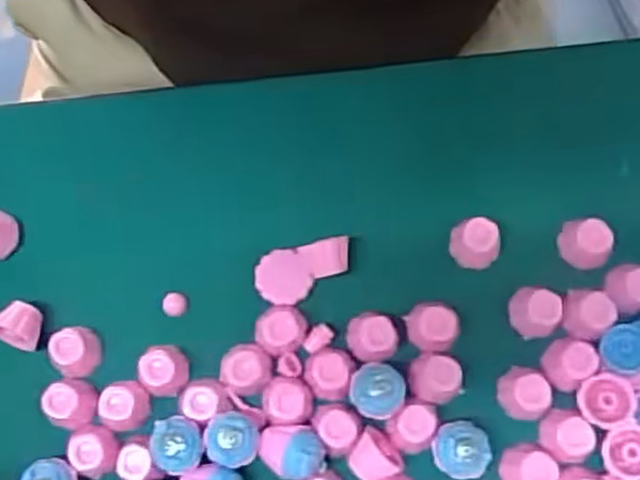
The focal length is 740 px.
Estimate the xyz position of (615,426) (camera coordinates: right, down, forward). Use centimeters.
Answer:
(10.9, 7.0, 27.6)

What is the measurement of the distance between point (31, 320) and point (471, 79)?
245 millimetres

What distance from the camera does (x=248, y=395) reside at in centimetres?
28.8

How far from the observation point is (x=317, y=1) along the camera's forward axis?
38.6 centimetres

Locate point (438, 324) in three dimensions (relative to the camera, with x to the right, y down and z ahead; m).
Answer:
(0.045, 0.033, 0.285)

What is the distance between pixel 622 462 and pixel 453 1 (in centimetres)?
23.7

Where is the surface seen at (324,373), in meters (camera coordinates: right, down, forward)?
(0.001, 0.051, 0.279)

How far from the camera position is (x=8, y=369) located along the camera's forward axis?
0.34 m

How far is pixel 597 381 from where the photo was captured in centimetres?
28.3

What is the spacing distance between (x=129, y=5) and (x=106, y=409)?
8.26 inches

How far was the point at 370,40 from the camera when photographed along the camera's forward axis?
0.39 m

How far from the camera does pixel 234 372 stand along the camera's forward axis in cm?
28.2

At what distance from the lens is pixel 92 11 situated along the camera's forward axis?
0.41 m

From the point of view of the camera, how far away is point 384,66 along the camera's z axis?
400mm

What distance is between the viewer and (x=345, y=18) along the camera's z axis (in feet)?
1.28
